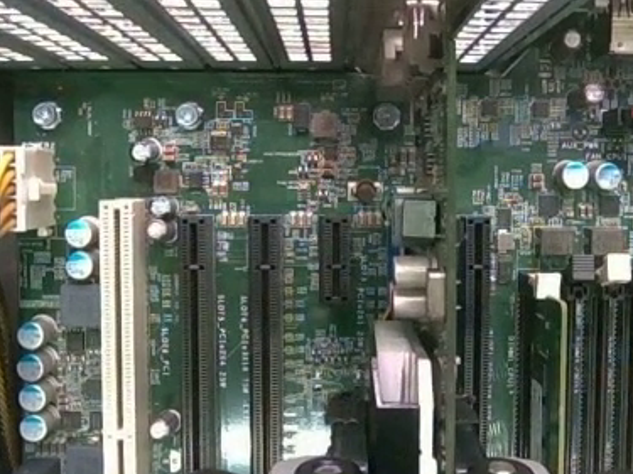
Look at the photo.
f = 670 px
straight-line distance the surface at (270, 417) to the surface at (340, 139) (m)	0.086
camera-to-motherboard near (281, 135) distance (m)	0.198
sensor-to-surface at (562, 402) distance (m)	0.175
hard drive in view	No.
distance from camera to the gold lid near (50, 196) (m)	Not in view.
